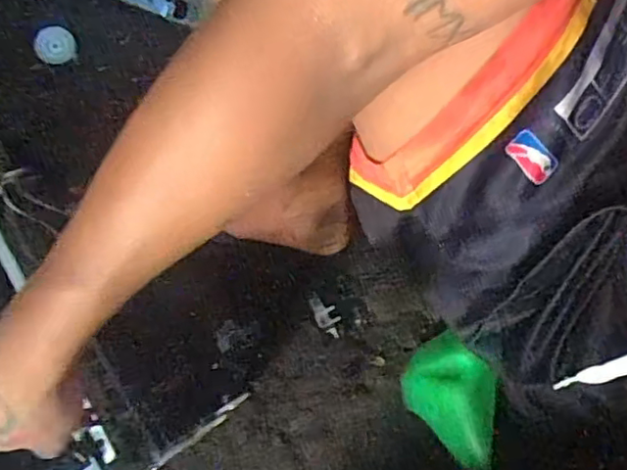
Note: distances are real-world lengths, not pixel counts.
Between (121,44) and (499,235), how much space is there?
1.958 feet

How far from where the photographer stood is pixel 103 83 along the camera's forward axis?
810mm

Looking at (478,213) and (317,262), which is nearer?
(478,213)

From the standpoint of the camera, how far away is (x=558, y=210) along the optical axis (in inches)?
14.02

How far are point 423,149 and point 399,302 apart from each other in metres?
0.358

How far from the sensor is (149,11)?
777 mm

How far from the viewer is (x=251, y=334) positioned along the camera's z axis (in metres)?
0.671

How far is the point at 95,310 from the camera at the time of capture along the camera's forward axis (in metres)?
0.301

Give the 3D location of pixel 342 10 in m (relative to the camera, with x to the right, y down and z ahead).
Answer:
(0.010, -0.079, 0.220)

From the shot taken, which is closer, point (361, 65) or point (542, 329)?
point (361, 65)

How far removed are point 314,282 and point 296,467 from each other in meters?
0.195

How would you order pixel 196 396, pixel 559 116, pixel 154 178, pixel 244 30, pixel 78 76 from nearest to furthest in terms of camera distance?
pixel 244 30 < pixel 154 178 < pixel 559 116 < pixel 196 396 < pixel 78 76

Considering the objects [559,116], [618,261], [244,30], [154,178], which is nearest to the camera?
[244,30]

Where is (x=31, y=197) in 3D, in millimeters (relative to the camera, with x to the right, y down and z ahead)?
(-268, -36, 589)

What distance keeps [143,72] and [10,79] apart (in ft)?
0.535

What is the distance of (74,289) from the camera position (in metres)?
0.297

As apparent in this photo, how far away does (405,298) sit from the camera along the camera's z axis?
0.687 meters

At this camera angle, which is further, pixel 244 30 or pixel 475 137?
pixel 475 137

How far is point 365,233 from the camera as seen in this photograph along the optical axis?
66.6 centimetres

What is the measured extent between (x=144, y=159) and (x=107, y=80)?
605 millimetres

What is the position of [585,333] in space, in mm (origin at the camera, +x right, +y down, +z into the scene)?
(169, 61, 385)

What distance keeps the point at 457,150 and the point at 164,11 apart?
56.0 centimetres

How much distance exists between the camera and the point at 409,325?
0.682 m
